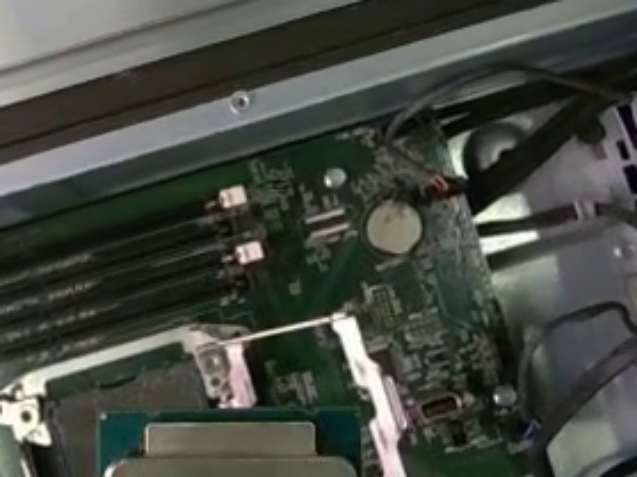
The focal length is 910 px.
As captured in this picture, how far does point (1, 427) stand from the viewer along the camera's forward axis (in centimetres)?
32.4

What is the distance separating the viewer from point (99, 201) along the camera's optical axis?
330 mm

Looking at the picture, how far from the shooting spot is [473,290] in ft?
1.15

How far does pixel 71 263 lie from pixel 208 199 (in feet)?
0.18

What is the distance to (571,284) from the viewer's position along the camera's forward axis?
14.57 inches

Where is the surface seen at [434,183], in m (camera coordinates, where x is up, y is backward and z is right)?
(0.020, -0.340, 0.041)

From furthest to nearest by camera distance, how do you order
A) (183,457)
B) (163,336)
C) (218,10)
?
(218,10) → (163,336) → (183,457)

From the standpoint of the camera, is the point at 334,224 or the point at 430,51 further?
the point at 334,224

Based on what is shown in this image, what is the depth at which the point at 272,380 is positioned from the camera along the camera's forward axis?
33.8 cm

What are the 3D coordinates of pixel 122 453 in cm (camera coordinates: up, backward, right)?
(-3.5, -14.7, -3.2)

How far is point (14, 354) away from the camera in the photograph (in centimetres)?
32.5

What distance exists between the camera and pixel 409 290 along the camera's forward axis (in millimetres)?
347

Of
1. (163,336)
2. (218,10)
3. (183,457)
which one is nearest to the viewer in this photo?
(183,457)

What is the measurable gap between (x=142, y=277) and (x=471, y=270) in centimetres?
12.2

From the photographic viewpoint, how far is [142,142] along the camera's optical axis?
18.8 cm

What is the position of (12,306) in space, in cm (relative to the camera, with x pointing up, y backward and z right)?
(-2.6, -32.5, -11.3)

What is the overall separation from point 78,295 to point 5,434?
0.06 m

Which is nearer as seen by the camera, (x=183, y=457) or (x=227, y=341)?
(x=183, y=457)

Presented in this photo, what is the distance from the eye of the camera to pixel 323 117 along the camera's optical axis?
1.073ft

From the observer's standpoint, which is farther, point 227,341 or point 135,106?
point 227,341

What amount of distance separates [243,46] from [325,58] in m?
0.02

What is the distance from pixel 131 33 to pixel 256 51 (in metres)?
0.18
